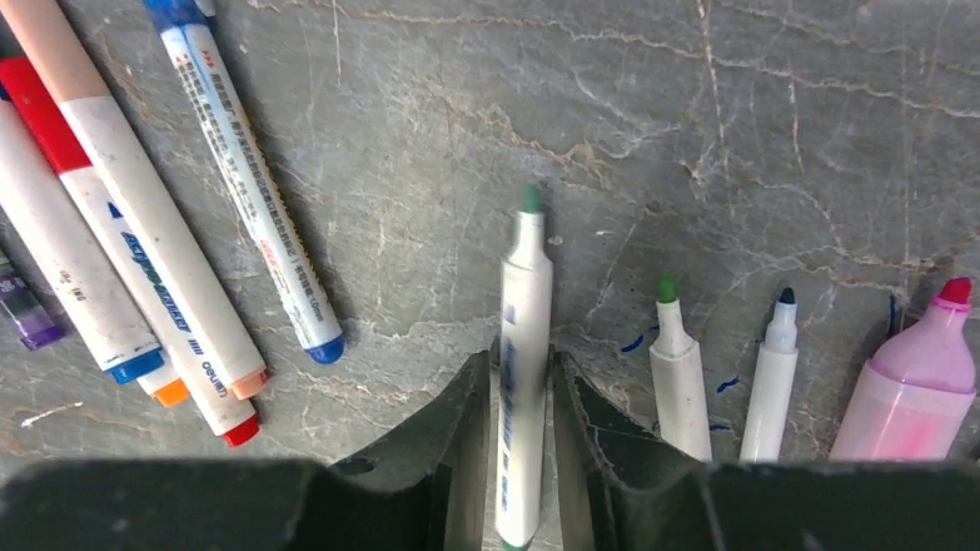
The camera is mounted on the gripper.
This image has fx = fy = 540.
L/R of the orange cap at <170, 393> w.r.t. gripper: left
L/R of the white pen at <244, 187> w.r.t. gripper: left
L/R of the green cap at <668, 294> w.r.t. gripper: right
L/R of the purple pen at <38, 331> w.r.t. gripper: left
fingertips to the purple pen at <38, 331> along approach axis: 2.3 cm
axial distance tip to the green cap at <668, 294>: 0.6 cm
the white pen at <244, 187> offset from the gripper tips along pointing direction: 3.0 cm
